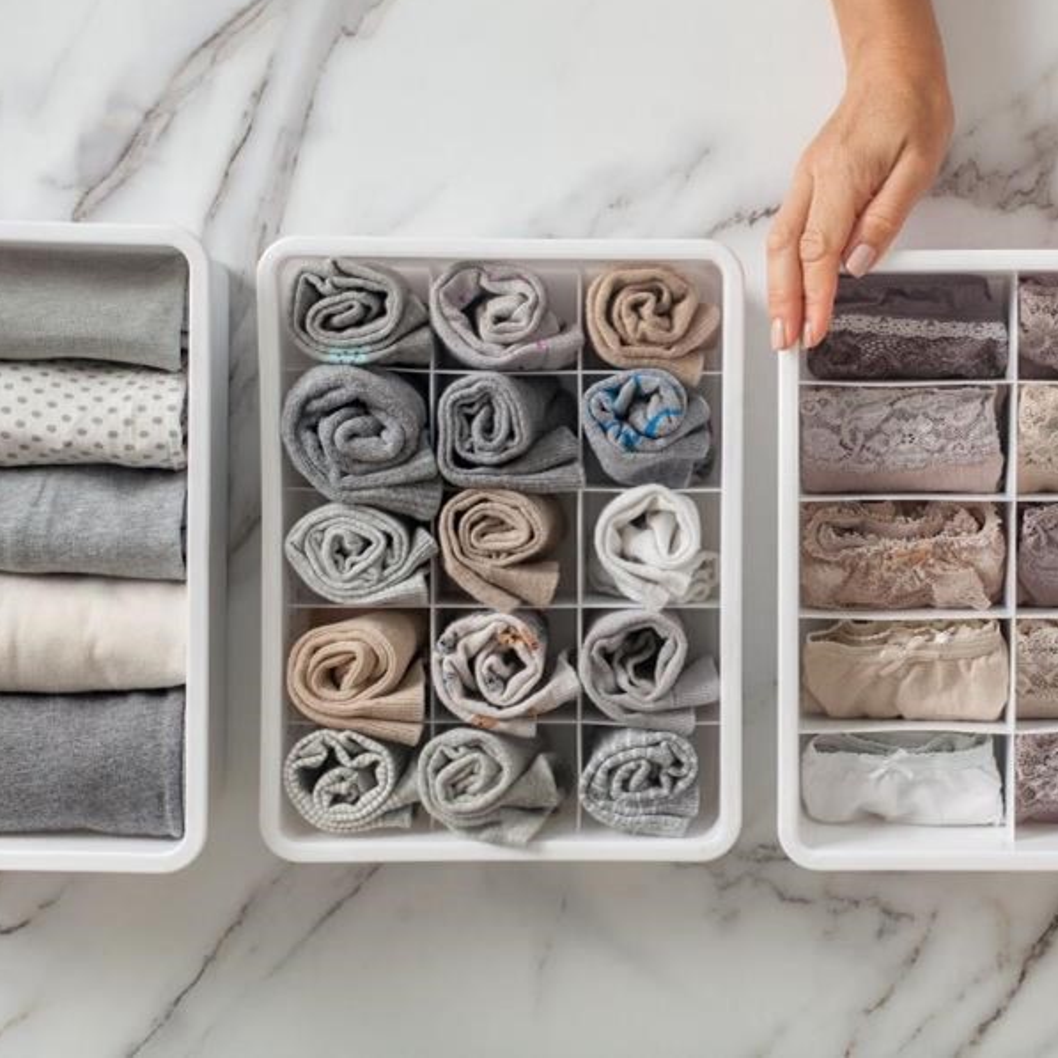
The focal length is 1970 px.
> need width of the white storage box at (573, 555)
24.0 centimetres, roughly.
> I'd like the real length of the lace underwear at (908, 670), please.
10.3 centimetres, roughly.
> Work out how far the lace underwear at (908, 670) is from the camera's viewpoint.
The depth is 99.9 centimetres.
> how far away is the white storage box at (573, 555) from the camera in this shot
Roughly 104.5 centimetres.
